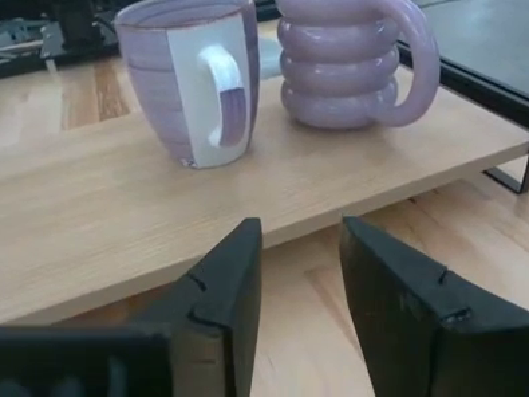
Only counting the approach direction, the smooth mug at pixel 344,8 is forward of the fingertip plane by 184 millimeters.
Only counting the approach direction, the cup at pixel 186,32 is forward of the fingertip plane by 146 millimeters.
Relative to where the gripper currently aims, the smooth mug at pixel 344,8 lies 42 millimeters to the right and 48 millimeters up.
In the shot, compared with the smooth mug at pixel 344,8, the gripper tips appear lower.
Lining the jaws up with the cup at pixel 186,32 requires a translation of 49 millimeters to the left and 37 millimeters up.
